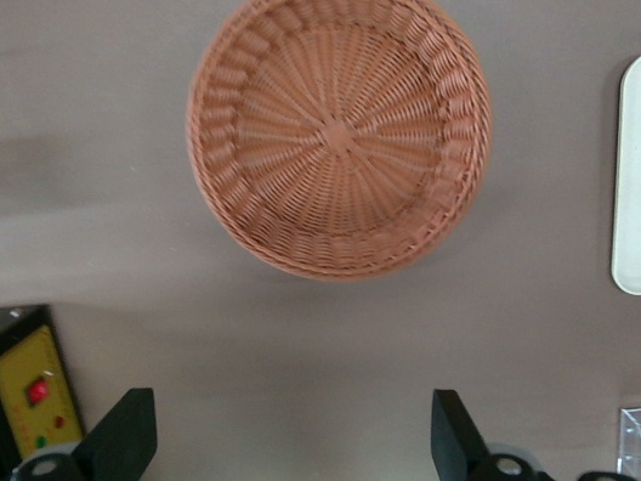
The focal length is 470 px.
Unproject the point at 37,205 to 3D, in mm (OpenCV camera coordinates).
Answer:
(-327, -40, 550)

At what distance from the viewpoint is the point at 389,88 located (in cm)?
48.3

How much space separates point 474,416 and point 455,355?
0.303 ft

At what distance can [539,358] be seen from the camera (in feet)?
1.874

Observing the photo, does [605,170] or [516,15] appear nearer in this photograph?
[516,15]

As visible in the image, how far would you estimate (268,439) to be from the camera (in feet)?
2.042

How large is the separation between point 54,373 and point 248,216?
0.319m

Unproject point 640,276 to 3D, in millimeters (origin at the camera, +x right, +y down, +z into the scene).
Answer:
(373, 42, 535)

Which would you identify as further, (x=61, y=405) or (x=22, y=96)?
(x=61, y=405)

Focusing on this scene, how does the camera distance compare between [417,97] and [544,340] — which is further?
[544,340]

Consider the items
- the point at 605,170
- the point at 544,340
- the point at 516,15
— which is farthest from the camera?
the point at 544,340

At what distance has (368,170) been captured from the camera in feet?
1.664

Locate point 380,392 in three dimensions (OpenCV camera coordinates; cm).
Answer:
(7.7, 19.4, 59.5)

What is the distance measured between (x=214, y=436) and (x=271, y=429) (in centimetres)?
7.8

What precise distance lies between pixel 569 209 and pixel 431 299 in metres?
0.185

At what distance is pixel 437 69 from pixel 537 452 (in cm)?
50.1

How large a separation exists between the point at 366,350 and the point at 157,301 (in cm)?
26.2

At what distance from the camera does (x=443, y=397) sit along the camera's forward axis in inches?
5.35

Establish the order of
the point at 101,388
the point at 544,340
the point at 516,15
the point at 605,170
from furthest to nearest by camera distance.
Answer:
the point at 101,388 > the point at 544,340 > the point at 605,170 > the point at 516,15

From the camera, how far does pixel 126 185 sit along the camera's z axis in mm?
538

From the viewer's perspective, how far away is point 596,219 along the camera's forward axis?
0.520 meters

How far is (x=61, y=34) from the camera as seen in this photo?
49.7 centimetres

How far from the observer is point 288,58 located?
480 mm
